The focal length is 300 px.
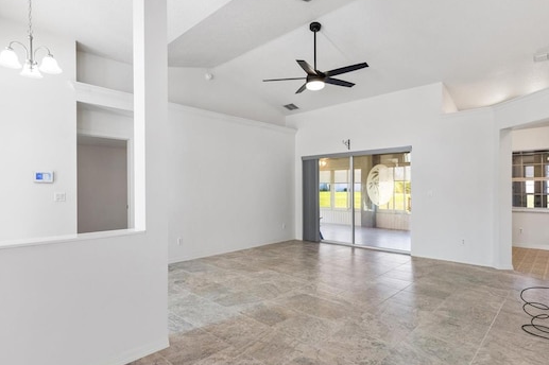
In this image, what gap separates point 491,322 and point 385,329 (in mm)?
1215

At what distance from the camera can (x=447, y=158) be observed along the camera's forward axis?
240 inches

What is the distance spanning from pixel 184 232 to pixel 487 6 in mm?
5881

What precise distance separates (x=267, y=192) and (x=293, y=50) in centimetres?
335

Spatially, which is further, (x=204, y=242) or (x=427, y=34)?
(x=204, y=242)

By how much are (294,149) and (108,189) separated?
5000 mm

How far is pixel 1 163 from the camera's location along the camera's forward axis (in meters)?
3.68

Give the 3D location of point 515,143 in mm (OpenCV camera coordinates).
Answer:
(5524, -875, 7451)

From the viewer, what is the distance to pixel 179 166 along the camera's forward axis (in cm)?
579

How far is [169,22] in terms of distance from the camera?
4.31 m

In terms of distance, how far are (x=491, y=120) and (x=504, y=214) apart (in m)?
1.67

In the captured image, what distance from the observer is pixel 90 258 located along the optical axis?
7.03 ft

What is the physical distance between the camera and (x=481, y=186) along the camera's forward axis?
5.76 meters

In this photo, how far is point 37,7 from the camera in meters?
3.68

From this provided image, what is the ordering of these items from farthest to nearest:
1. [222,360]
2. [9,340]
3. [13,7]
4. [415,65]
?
[415,65] > [13,7] > [222,360] > [9,340]

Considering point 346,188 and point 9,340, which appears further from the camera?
point 346,188

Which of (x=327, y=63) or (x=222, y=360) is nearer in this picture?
(x=222, y=360)

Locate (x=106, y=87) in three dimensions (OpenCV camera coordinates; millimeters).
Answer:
(-2904, -1632, 5028)

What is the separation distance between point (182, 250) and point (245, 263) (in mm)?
1289

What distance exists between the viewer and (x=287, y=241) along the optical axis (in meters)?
8.03

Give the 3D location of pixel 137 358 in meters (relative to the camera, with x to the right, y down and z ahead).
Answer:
(-1.15, 1.47, 2.37)

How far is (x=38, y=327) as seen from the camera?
73.5 inches

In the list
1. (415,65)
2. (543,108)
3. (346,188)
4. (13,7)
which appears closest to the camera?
(13,7)
